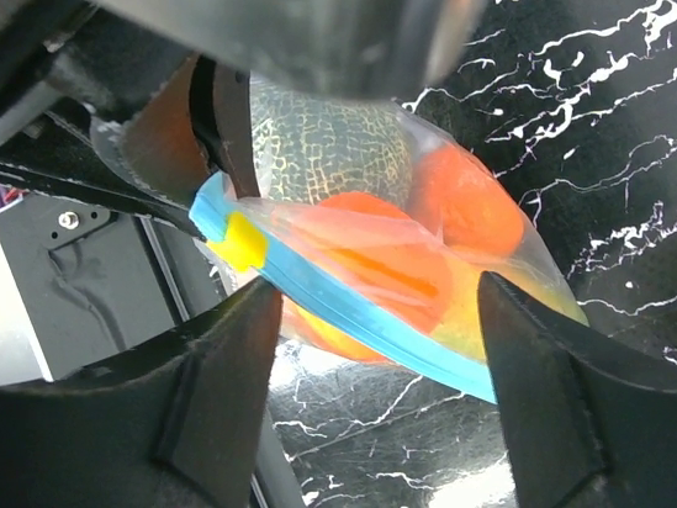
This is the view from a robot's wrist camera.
The gap from the gripper tips to the teal-blue zip strip at (336, 303) is around 0.6 inches.
